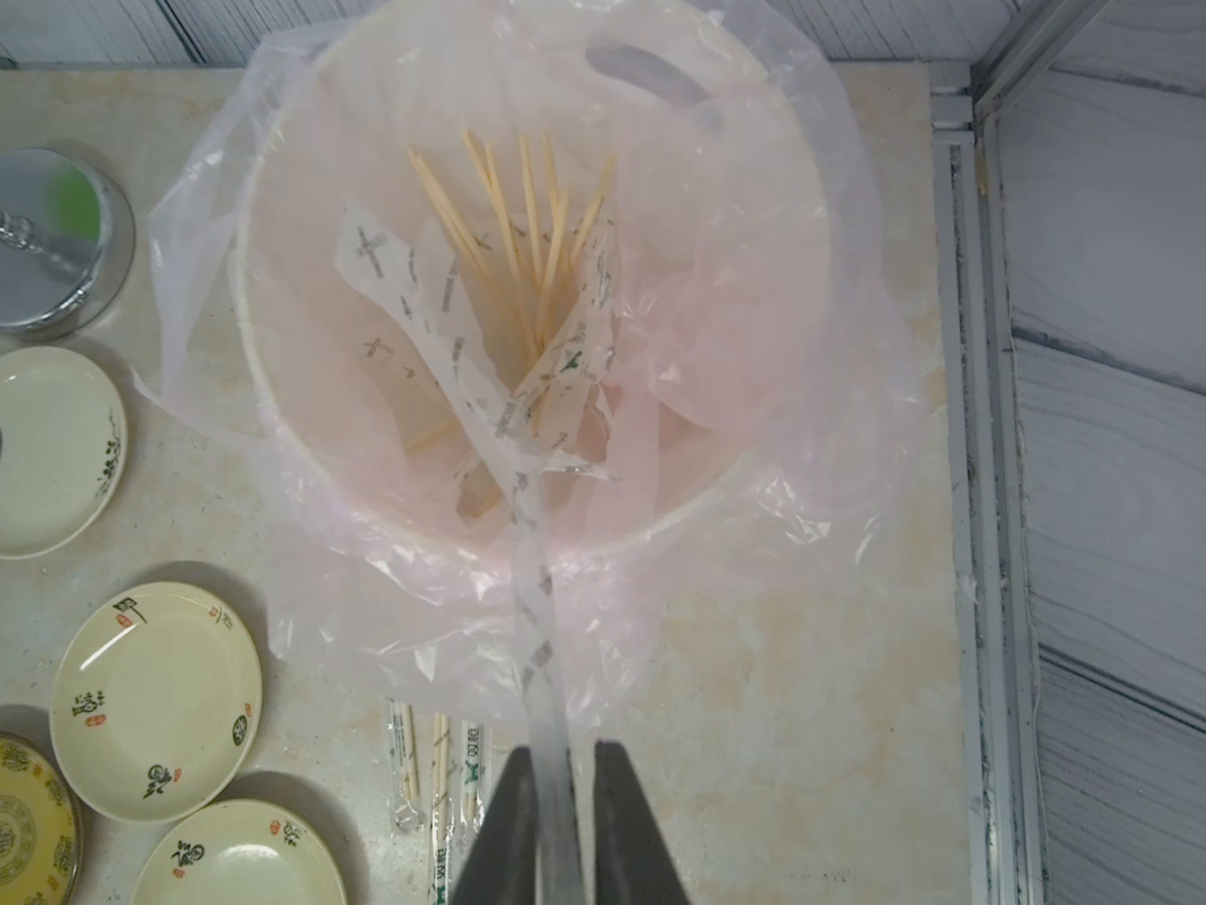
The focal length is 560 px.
So in this shot, is the cream plate at 160,675 right or left of the packaging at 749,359? -> left
Relative to the cream plate at 160,675, is the packaging closer to or farther from the camera? -> closer
Does the cream plate at 160,675 have a width above 40 cm? (Y/N) -> N
To put the packaging at the cream plate at 160,675, which way in the frame must it move? Answer with up or down. -> down
